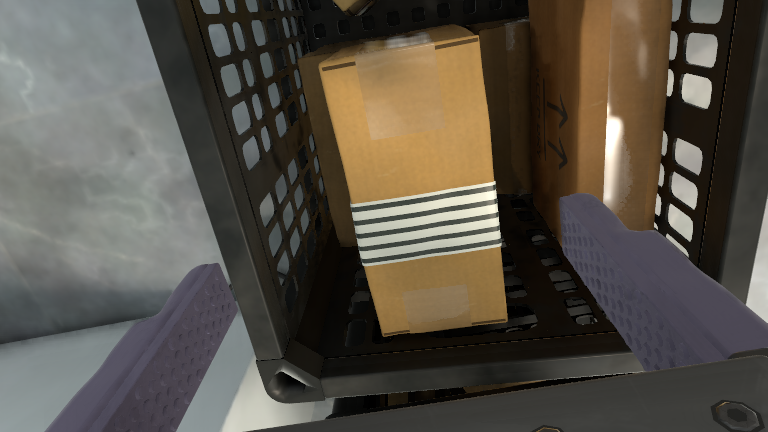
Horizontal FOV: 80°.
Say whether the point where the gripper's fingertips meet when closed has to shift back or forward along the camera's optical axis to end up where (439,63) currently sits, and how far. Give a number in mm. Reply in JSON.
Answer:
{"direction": "forward", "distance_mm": 108}

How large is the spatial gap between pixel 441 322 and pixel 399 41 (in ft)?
0.648

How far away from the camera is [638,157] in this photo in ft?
1.061

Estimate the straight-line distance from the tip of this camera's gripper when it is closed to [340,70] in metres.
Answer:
0.149

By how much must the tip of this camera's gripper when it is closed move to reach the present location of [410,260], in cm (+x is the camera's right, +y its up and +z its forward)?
(1.6, -1.7, 16.0)

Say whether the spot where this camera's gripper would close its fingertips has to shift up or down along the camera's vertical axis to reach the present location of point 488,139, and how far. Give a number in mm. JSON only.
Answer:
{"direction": "up", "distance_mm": 59}

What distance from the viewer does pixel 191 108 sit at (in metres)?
0.249

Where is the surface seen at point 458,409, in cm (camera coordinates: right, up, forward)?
(1.0, -2.6, 6.1)

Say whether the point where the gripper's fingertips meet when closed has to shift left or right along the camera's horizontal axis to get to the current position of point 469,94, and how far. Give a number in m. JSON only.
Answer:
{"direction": "right", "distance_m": 0.048}

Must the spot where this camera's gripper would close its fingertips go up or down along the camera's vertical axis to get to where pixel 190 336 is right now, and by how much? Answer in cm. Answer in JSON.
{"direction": "down", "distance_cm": 2.0}

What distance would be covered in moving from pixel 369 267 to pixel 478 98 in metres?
0.131

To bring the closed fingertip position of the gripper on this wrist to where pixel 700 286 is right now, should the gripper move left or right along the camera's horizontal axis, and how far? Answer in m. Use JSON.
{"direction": "right", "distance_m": 0.061}

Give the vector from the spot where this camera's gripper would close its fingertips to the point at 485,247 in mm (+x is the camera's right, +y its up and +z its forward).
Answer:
(66, -7, 153)

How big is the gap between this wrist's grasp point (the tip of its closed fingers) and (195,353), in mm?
64

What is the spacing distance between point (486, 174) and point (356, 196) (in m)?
0.083

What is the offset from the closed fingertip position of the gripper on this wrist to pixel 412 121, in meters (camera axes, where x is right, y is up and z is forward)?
(0.015, 0.069, 0.121)

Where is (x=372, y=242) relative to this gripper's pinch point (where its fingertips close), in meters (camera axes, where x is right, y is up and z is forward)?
(-0.009, -0.004, 0.154)

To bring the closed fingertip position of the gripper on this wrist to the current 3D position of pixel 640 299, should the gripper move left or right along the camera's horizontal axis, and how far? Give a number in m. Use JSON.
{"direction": "right", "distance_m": 0.051}

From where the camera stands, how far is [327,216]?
510 millimetres

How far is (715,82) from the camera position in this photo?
10.27 inches
